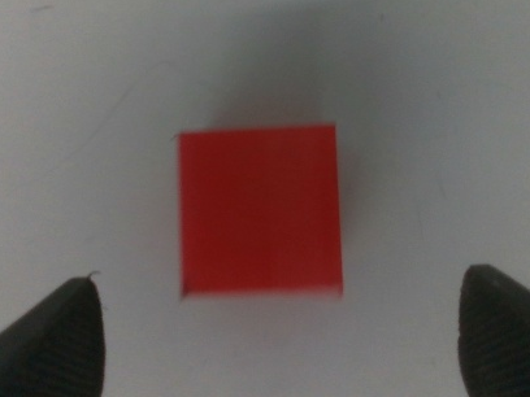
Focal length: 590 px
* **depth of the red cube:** 18.2 cm
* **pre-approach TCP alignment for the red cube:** 0.5 cm left and 0.4 cm up
